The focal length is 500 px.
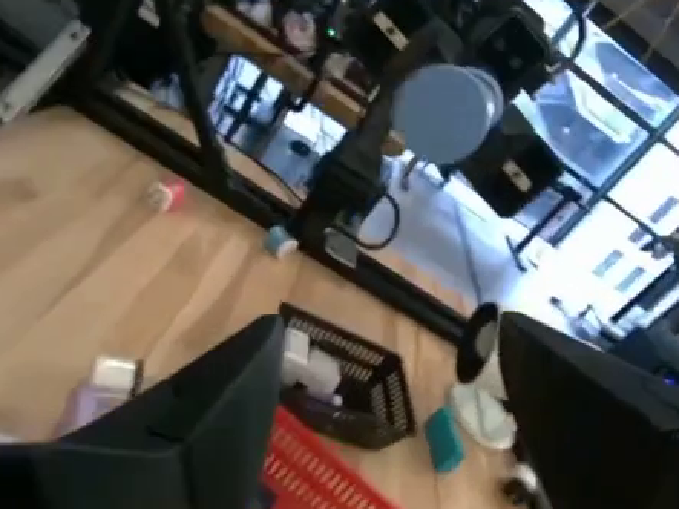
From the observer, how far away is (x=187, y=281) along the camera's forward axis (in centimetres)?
53.6

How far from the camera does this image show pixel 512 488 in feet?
1.825

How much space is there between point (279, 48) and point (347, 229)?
1.081m

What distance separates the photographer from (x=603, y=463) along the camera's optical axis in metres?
0.068

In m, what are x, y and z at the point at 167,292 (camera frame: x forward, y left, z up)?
(0.505, 0.172, -0.038)

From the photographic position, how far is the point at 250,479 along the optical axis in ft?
0.279

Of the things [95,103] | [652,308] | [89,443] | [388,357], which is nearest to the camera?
[89,443]

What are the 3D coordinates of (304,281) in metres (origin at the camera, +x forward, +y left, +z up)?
(0.668, 0.046, -0.035)

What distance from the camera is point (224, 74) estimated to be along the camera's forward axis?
1633mm

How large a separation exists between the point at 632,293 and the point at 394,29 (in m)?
4.208

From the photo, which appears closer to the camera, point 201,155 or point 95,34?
point 95,34

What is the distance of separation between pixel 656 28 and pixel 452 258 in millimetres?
2450

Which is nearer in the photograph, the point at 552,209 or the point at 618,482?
the point at 618,482

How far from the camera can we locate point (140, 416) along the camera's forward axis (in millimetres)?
65

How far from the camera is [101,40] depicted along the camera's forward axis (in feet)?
2.033

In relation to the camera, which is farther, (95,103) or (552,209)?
(552,209)

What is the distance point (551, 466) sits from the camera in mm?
83

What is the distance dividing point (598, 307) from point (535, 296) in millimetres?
539

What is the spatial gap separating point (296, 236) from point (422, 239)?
9.103 ft

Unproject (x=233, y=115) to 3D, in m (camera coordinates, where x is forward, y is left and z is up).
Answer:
(3.008, 0.631, 0.831)

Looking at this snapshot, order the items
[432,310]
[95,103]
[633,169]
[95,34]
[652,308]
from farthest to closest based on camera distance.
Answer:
1. [633,169]
2. [652,308]
3. [432,310]
4. [95,103]
5. [95,34]

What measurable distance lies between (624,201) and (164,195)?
4.660 meters

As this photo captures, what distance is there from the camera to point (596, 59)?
3930mm
